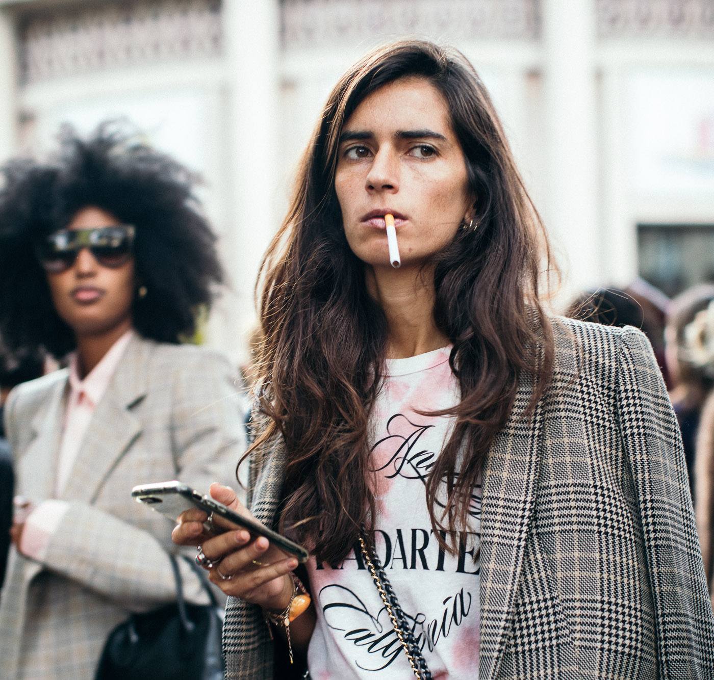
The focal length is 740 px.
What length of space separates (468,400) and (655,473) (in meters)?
0.41

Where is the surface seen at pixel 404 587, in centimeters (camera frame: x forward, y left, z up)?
(161, -10, -54)

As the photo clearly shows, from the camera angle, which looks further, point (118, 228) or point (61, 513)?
point (118, 228)

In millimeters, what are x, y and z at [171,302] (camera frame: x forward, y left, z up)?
(3020, 755, 152)

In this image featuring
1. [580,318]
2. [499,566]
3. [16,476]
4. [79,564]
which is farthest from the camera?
[16,476]

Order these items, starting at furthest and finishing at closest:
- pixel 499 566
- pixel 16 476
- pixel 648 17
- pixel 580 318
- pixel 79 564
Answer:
pixel 648 17
pixel 16 476
pixel 79 564
pixel 580 318
pixel 499 566

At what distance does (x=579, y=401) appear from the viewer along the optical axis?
1600 millimetres

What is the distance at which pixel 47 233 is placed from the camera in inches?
125

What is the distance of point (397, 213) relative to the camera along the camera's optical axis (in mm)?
1719

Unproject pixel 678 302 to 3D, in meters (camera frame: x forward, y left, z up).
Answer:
(4.10, -1.77, 0.21)

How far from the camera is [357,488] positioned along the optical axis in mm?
1672

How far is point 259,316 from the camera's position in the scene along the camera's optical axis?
2100mm

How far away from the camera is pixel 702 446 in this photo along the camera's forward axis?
275 centimetres

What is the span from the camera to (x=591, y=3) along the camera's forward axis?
1556 centimetres

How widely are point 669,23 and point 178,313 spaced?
16447mm

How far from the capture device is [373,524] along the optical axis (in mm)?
1666

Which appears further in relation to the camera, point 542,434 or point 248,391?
point 248,391

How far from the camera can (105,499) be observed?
255 cm

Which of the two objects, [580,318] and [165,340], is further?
[165,340]

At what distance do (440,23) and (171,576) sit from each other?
15572 millimetres

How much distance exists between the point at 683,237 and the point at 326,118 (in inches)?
638

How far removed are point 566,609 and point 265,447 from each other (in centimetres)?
82

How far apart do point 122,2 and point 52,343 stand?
16.4m
